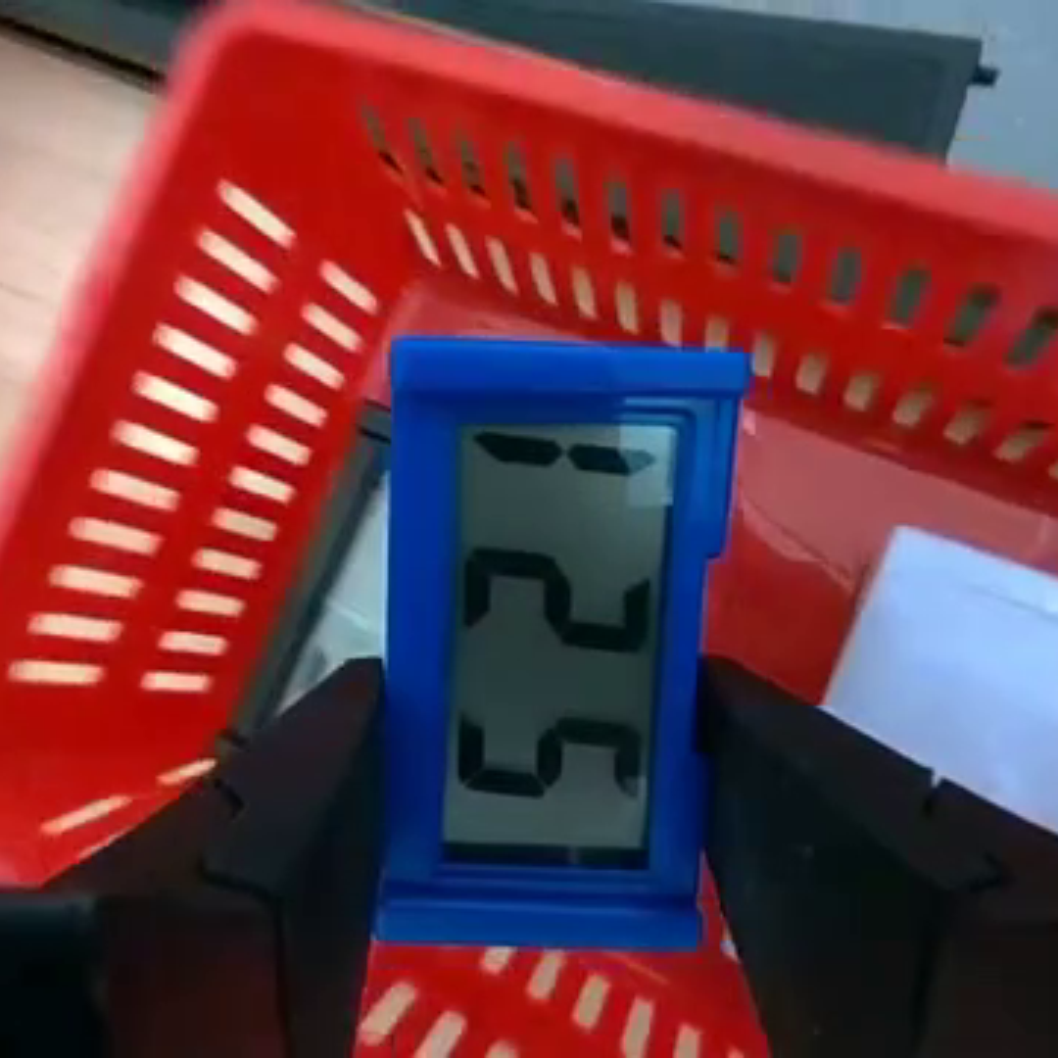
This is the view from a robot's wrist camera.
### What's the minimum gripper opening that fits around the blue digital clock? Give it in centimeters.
3.0

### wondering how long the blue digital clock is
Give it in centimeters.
5.8

